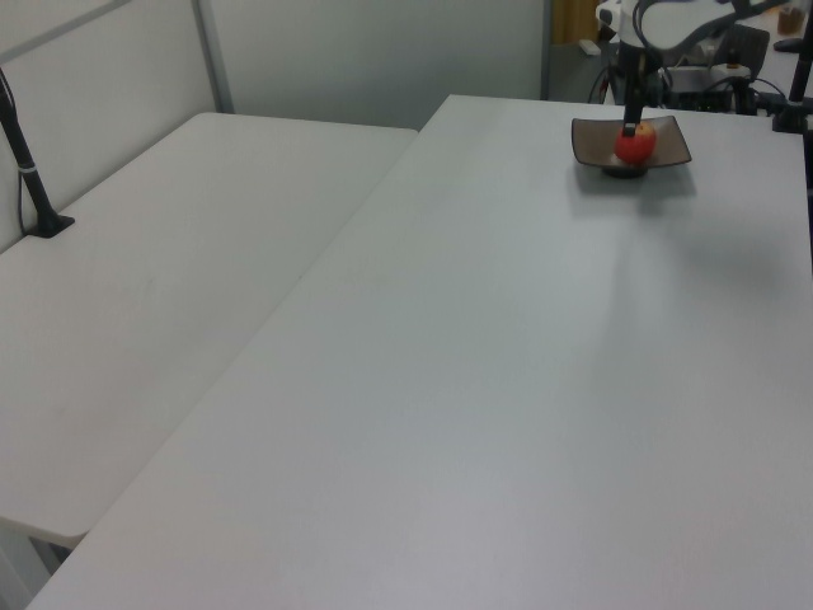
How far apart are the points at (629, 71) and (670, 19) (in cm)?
21.4
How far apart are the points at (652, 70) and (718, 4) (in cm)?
25.2
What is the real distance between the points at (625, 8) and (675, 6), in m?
0.164
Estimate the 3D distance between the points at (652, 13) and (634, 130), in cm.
29.1
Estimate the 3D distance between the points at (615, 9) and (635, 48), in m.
0.070
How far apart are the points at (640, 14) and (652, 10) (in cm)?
2.7
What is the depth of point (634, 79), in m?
1.279
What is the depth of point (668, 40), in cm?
107.9
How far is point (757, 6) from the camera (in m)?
0.991
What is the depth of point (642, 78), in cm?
127.5
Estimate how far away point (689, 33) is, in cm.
106.1
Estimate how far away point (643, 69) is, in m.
1.262
